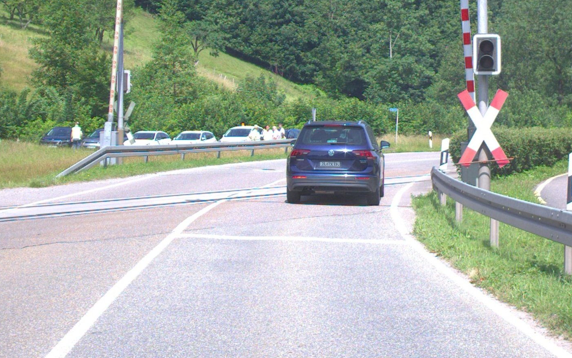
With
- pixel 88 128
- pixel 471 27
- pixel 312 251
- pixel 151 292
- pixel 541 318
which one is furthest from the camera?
pixel 88 128

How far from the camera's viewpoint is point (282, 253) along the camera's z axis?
16934 millimetres

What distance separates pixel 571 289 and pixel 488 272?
263cm

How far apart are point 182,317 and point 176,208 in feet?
45.6

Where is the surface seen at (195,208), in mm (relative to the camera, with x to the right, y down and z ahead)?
(-1627, 520, 25017)

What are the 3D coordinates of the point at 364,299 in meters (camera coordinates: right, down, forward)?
(0.71, 1.08, 12.63)

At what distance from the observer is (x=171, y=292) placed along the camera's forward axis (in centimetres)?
1276

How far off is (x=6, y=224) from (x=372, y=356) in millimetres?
12192

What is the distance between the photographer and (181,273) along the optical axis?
14411 mm

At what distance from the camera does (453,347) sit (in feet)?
32.9

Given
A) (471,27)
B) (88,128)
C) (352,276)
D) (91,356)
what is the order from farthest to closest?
(88,128) > (471,27) > (352,276) > (91,356)

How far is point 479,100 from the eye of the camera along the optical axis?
22.3m

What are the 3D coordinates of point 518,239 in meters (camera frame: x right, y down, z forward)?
(2.88, 0.74, 17.24)

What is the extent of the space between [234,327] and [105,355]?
1.59 meters

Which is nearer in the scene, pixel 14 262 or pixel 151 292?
pixel 151 292

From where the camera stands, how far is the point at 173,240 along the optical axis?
18.4 meters

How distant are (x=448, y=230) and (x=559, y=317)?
8.91 m

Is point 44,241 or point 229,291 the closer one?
point 229,291

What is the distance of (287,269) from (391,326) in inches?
165

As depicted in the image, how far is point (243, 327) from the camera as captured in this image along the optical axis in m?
10.6

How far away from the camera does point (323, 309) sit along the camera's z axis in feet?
38.8

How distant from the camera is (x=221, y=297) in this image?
494 inches

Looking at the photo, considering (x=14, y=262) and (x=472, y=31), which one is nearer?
(x=14, y=262)
